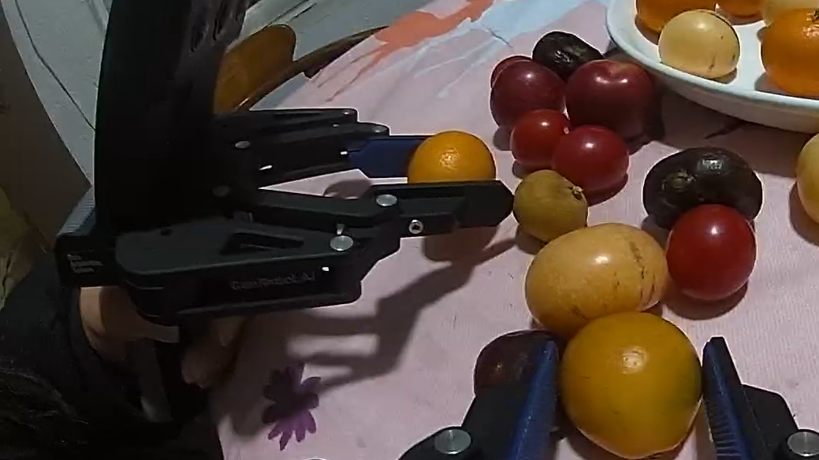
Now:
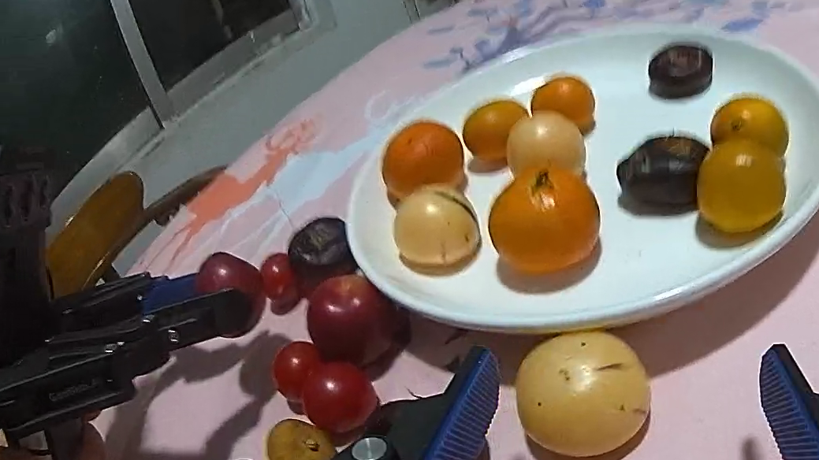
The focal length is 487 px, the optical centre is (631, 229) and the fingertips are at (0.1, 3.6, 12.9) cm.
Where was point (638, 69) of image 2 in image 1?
out of view
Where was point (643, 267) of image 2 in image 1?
out of view
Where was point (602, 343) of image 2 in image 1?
out of view
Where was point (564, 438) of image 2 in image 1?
out of view
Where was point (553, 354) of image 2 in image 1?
out of view
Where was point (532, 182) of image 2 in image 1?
[810, 14]
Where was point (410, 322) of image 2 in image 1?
[664, 119]
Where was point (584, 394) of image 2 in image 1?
out of view
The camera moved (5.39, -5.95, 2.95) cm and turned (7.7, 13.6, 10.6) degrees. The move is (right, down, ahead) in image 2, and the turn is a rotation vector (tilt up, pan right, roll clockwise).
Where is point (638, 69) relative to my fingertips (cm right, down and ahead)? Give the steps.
Match in image 1: out of view, so can't triangulate
Depth by eye: about 32.6 cm
Right of the camera: about 0.5 cm
Down from the camera: about -11.1 cm
From the fingertips = (right, down, depth) - fingertips = (0.5, -11.1, 32.6) - (0.1, 3.6, 12.9) = (0.4, -14.7, 19.7) cm
Between the fingers? no
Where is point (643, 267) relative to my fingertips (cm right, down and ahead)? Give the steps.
Match in image 1: out of view, so can't triangulate
Depth by eye: about 19.9 cm
Right of the camera = (x - centre x) * depth / focal length = (643 - 631) * 19.9 / 487 = 0.5 cm
Down from the camera = (y - centre y) * depth / focal length = (267 - 229) * 19.9 / 487 = 1.6 cm
From the fingertips = (right, down, depth) - fingertips = (0.5, 1.6, 19.9) - (0.1, 3.6, 12.9) = (0.4, -2.0, 7.0) cm
Between the fingers? no
